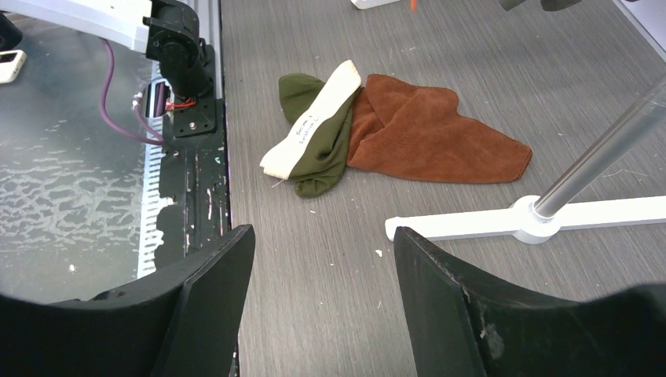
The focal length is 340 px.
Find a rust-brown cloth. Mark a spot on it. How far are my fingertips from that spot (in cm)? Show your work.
Where the fingertips would meet: pixel (321, 234), depth ≈ 14.9 cm
Rust-brown cloth: pixel (417, 143), depth ≈ 45.6 cm
Ahead = object depth - fingertip depth = 45.6 - 14.9 = 30.7 cm
Right of the fingertips ≈ 12.2 cm
Down from the fingertips ≈ -8.4 cm
Distance = √(ahead² + right² + down²) = √(30.7² + 12.2² + (-8.4)²) = 34.1 cm
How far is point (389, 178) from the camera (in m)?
0.485
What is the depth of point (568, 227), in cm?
42.0
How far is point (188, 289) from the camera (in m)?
0.081
